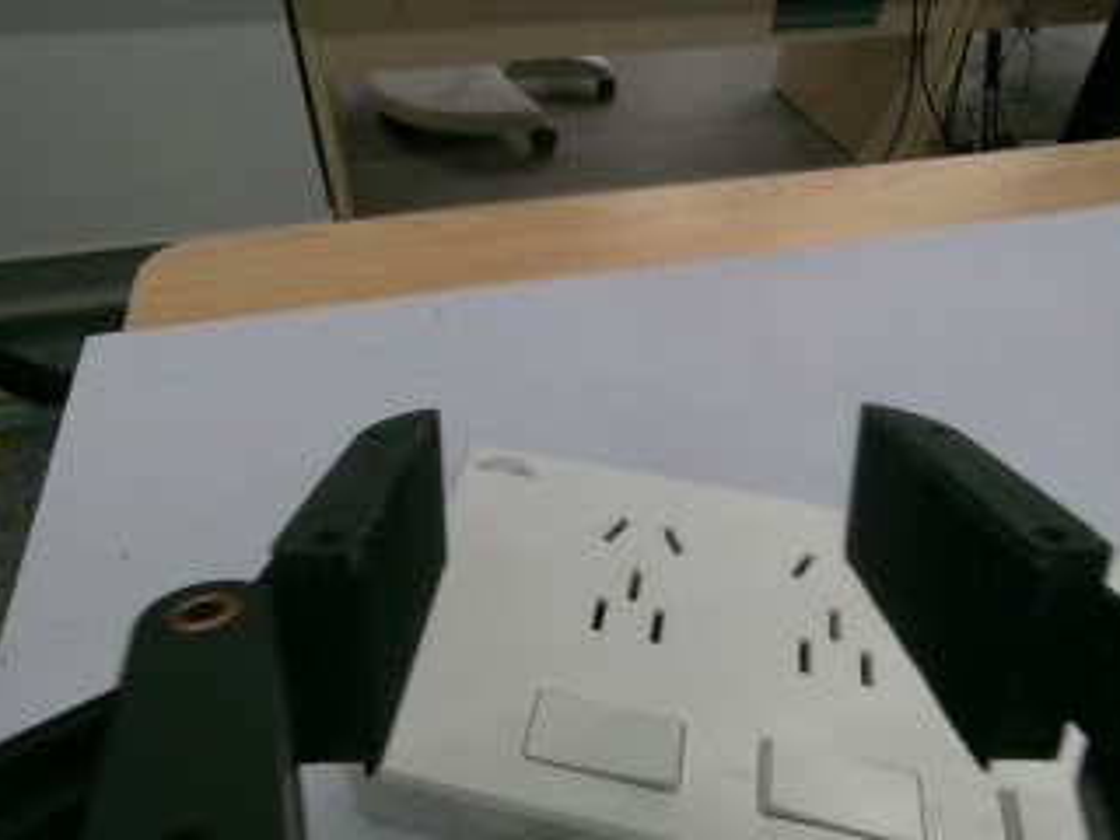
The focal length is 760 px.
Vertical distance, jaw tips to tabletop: 9 cm.
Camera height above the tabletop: 17 cm.
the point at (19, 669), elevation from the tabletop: 0 cm.
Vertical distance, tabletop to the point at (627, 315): 0 cm.
